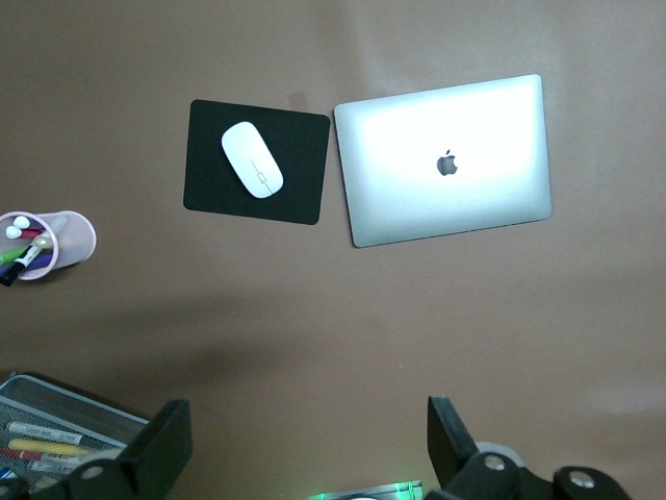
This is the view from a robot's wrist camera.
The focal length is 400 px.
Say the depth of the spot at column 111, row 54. 580 millimeters
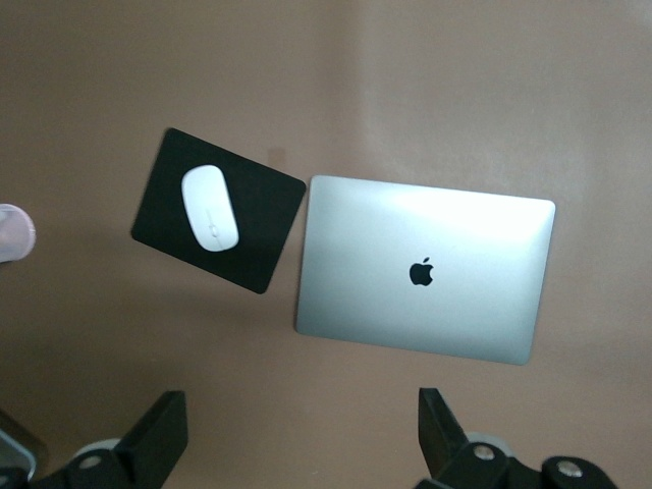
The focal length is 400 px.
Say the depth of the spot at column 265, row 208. 521 millimeters
